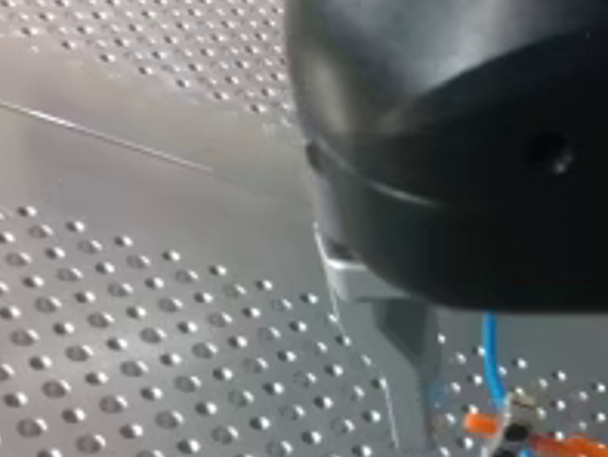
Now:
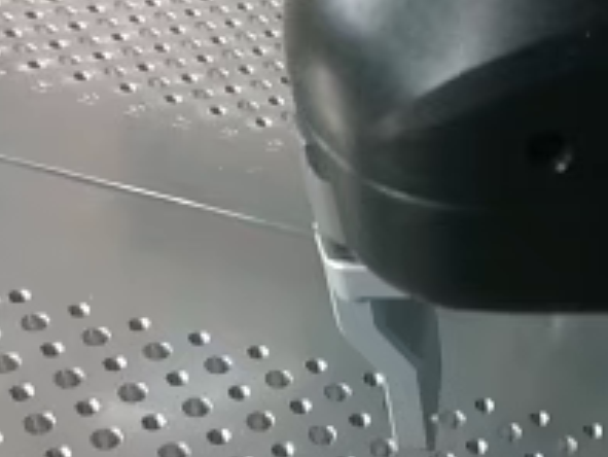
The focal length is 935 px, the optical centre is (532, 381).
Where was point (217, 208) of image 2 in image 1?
[183, 160]
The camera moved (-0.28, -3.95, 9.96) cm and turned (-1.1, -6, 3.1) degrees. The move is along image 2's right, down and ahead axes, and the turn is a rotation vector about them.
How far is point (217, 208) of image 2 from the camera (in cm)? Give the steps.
In image 1: (183, 160)
Lens distortion: small
Without the rotation = (183, 160) rotated by (1.1, 6, -3.1) degrees = (278, 165)
Disparity in x = 278 - 217 = 61 px
Pixels from centre = 278 - 532 = -254 px
Depth = (focal length * move right - pixels from centre * move ahead) / disparity = (935 * (-0.28) - (-254) * 9.96) / 61 = (-261.8 - (-2529.84)) / 61 = 2268.04 / 61 = 37.2 cm
